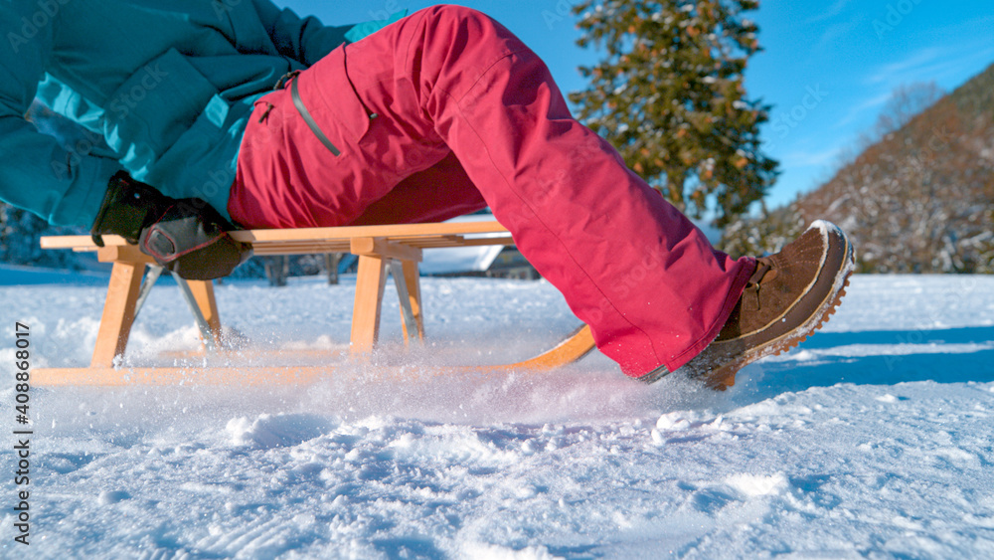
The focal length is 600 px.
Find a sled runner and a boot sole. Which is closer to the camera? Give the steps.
Sled runner: pixel (282, 242), depth ≈ 111.3 cm
Boot sole: pixel (797, 333), depth ≈ 79.0 cm
Compare the depths: 79.0 < 111.3
Closer to the camera: boot sole
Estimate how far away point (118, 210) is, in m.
0.982
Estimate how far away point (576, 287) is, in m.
0.789
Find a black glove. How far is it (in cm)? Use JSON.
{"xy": [170, 229], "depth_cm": 97.4}
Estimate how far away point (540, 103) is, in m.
0.798
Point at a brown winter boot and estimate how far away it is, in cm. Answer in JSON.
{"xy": [779, 304], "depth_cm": 78.9}
